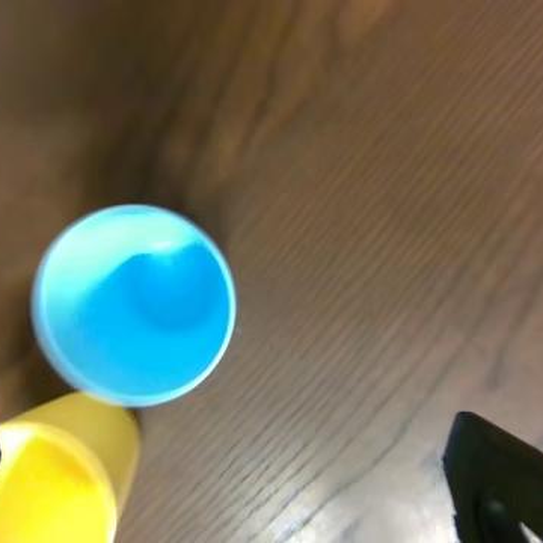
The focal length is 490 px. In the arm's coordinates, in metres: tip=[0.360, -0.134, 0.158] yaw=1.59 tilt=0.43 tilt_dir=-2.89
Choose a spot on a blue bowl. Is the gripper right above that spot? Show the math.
Blue bowl: at (133, 296)
Going straight down, the gripper lands at: (249, 332)
Error right in the image ≈ -0.063 m
Error up in the image ≈ 0.018 m
Image right, in the arm's axes = (cos(yaw), sin(yaw)) = (cos(1.59), sin(1.59)) = (-0.019, 1.000)
Image up, in the arm's axes = (-sin(yaw), cos(yaw)) = (-1.000, -0.019)
Move = error right × image right + error up × image up = -0.063 × (-0.019, 1.000) + 0.018 × (-1.000, -0.019) = (-0.017, -0.063) m
Target = tip + move = (0.360, -0.134) + (-0.017, -0.063) = (0.343, -0.197) m
Distance to move = √((-0.017)² + (-0.063)²) = 0.065 m
Lined up (within 0.02 m)? 0.065 ≥ 0.02, so no
